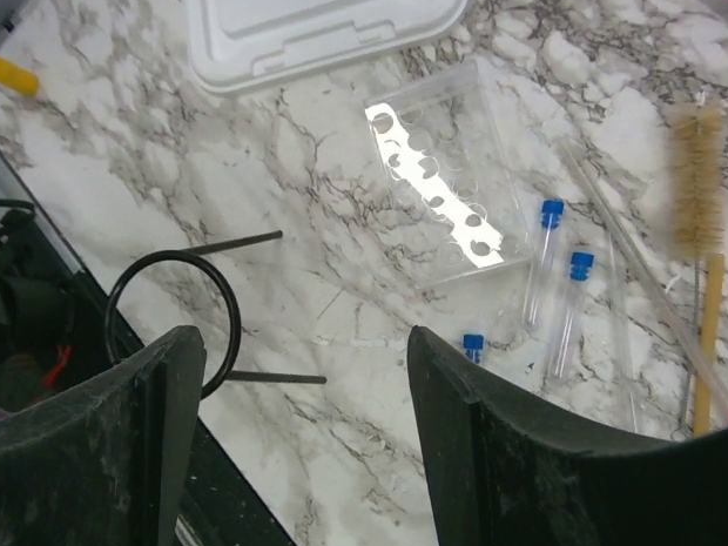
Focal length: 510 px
For point x=248, y=170 and point x=698, y=278, which is farther from the camera?
point x=248, y=170
For point x=696, y=318 and point x=238, y=24, which is farther from the camera?
point x=238, y=24
For point x=330, y=35 and point x=489, y=396, which is farther from the camera?
point x=330, y=35
Is point x=537, y=305 less than 19 inches out from the lens?
yes
Estimate the real-world distance between point x=248, y=170 and point x=696, y=318. A rough figure will do.
12 inches
How long would a straight line from point x=330, y=35 to point x=238, y=24 be? A rough figure will do.
3 inches
Point x=698, y=278 and point x=537, y=305: distance? A rough figure will do.
4 inches
